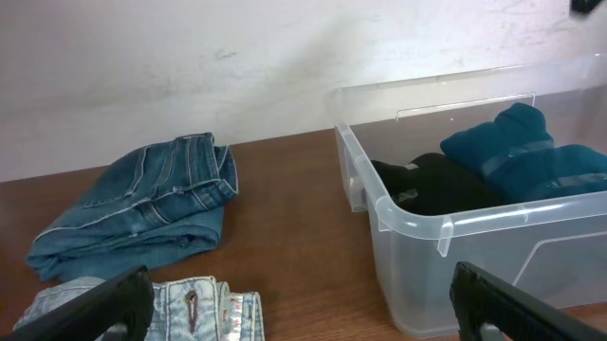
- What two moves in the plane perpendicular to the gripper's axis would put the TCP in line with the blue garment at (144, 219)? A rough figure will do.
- left 178 mm; down 126 mm
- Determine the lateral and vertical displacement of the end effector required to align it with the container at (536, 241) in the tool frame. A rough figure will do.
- right 144 mm; down 49 mm
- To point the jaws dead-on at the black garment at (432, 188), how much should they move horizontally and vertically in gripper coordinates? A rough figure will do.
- right 131 mm; down 80 mm
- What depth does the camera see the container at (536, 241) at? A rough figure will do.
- 188 mm
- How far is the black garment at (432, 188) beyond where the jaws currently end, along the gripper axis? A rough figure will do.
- 202 mm
